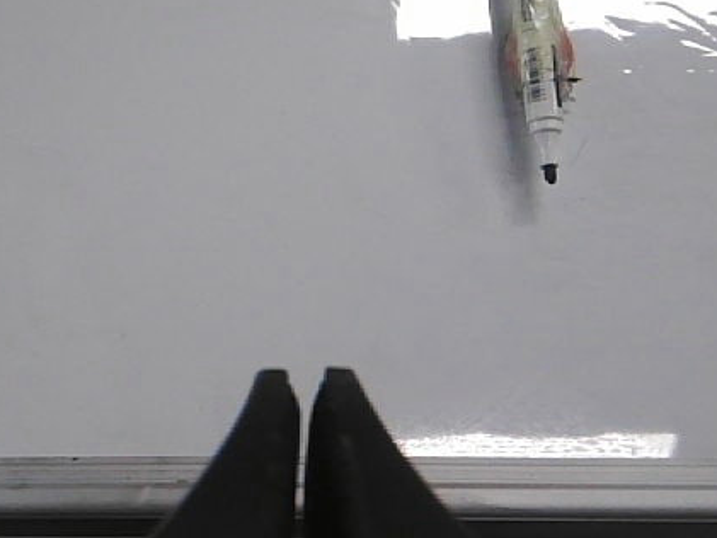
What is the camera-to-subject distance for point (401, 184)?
13.91 inches

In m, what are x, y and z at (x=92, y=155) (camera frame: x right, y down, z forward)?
(-0.113, -0.048, 0.349)

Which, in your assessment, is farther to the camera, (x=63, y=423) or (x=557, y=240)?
(x=557, y=240)

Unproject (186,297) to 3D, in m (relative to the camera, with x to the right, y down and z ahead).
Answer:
(-0.069, 0.011, 0.336)

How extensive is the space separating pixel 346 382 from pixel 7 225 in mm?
274

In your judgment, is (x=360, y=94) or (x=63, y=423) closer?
(x=63, y=423)

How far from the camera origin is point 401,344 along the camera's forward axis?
1.105 feet

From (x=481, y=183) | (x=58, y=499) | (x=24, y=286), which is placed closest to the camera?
(x=58, y=499)

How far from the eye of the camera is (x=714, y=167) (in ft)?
1.19

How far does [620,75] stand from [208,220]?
0.19 metres

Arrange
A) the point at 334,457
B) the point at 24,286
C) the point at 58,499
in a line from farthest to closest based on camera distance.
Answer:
the point at 24,286 > the point at 58,499 > the point at 334,457

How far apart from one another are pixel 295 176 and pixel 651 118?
15.6 cm

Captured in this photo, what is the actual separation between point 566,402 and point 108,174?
206 mm

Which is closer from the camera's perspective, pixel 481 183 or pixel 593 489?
pixel 593 489

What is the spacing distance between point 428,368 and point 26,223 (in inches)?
6.84

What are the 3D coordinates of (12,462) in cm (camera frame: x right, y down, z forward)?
(-12.9, 7.2, 31.6)

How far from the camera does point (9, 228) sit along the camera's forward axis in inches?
13.35

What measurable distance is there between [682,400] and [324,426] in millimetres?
273

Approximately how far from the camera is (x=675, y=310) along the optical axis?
0.35 metres

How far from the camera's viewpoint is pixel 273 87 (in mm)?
362

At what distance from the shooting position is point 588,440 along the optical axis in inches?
13.12

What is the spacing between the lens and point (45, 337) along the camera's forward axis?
0.33 meters

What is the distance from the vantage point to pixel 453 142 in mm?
360
